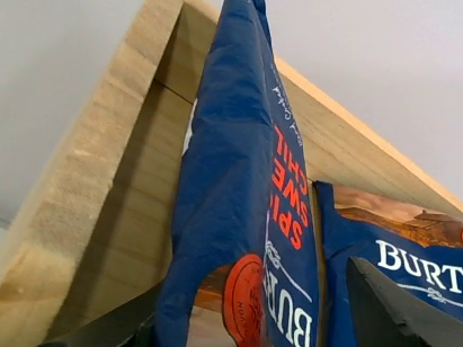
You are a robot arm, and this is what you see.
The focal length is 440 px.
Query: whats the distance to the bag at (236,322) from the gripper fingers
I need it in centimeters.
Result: That's about 6.3cm.
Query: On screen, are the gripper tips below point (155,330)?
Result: No.
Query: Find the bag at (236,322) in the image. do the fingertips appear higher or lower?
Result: In the image, the fingertips appear higher than the bag at (236,322).
